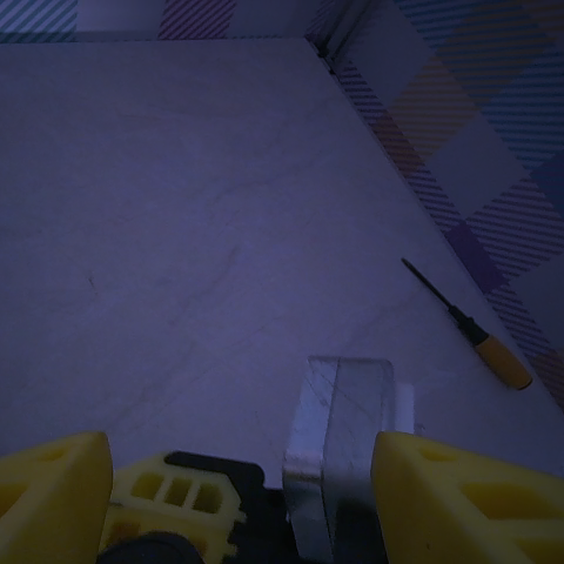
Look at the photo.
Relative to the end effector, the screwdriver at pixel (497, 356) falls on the right.
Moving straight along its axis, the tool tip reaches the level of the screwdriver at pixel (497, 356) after 11.2 inches.
